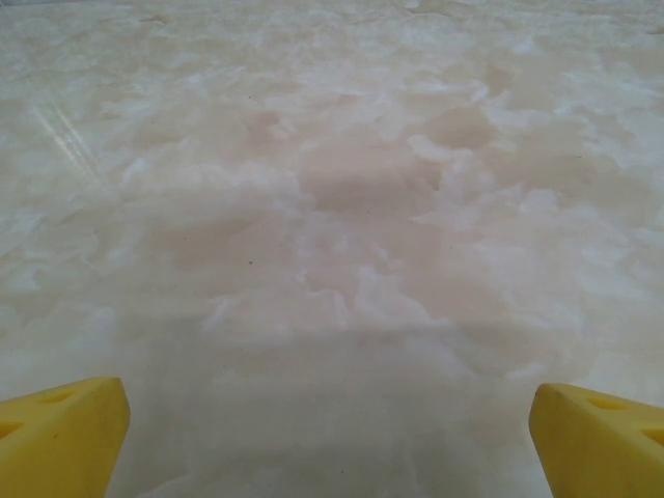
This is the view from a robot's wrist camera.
* **front-most of point (x=146, y=59), point (x=585, y=313):** point (x=585, y=313)
* **point (x=420, y=411) distance to camera:** 139 mm
* **point (x=394, y=445) distance from lens:** 133 mm
* **point (x=394, y=445) distance from point (x=585, y=313):** 90 mm
* **point (x=421, y=183) vs point (x=32, y=360) nearer:** point (x=32, y=360)
* **3D distance between point (x=32, y=360) and point (x=146, y=59):** 221 mm
* **distance point (x=420, y=411) to point (x=421, y=183):** 109 mm
